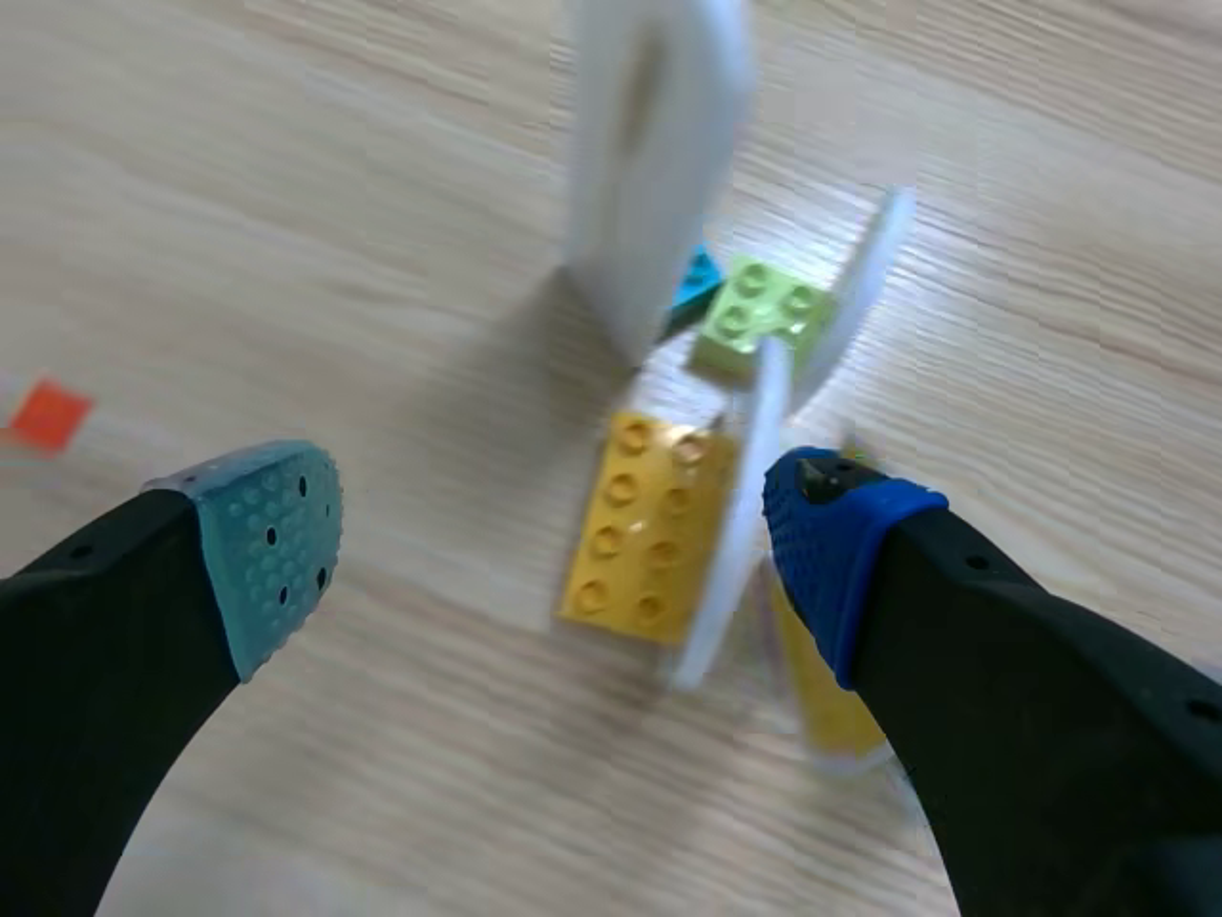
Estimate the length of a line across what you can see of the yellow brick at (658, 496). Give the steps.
True size ≈ 6.8 cm
Endpoints: (619, 633), (680, 422)
Size in the image = √((680 − 619)² + (633 − 422)²) = 220 px
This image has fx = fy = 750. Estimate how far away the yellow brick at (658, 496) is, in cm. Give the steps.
Distance = focal length × true size ÷ size in the image = 750 × 6.8 ÷ 220 = 23.2 cm
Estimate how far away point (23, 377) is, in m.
0.238
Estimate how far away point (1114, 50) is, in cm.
30.0
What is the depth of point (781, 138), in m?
0.280
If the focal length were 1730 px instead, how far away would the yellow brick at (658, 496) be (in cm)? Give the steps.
Distance = focal length × true size ÷ size in the image = 1730 × 6.8 ÷ 220 = 53.5 cm
